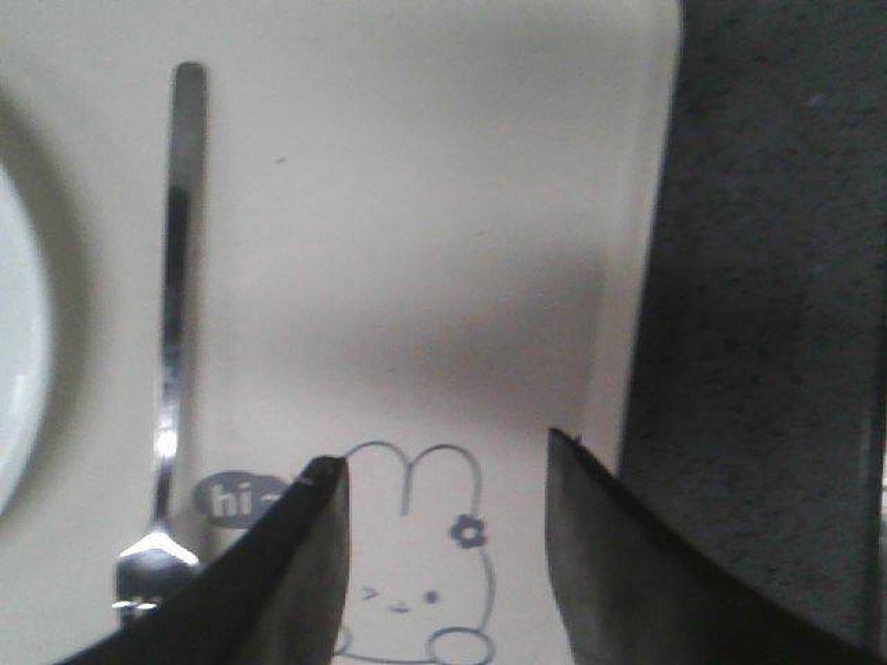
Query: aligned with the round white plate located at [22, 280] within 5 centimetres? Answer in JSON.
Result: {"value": false}
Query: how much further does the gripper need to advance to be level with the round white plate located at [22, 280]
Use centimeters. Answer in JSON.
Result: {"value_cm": 9.7}
